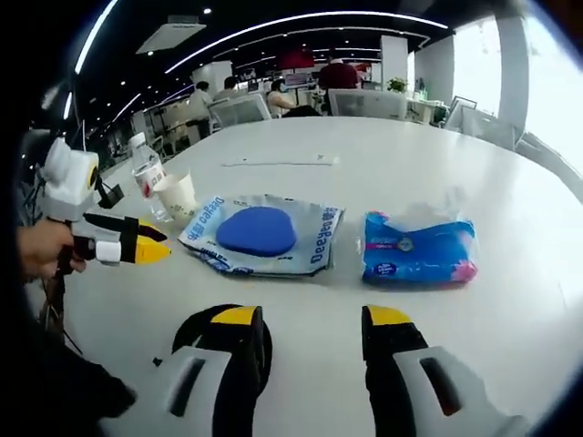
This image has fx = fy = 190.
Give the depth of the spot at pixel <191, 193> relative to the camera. Approx. 26.7 centimetres
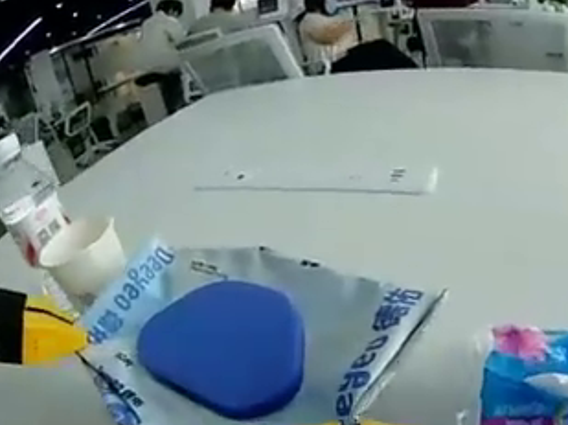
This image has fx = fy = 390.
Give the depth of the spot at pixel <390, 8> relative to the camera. Approx. 292.1 centimetres
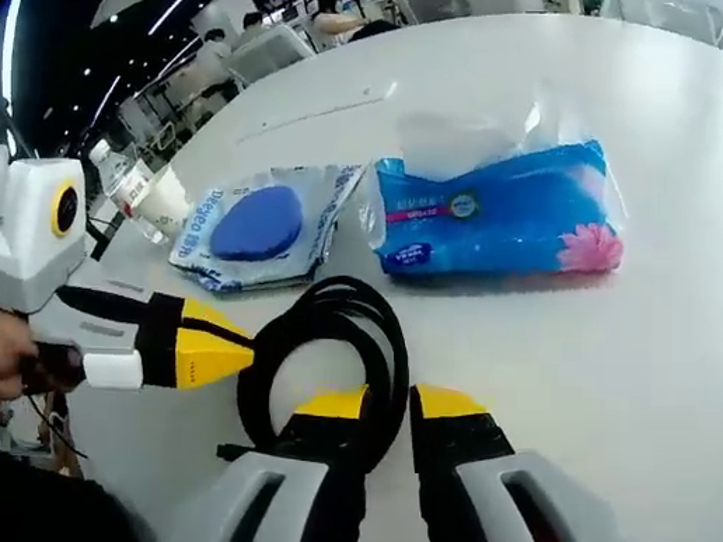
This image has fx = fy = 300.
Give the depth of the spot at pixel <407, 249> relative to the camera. Approx. 15.6 centimetres
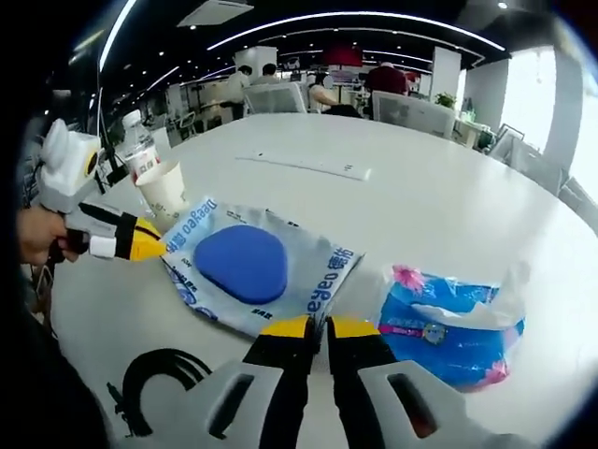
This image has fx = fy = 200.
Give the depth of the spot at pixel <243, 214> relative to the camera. Approx. 23.0 centimetres
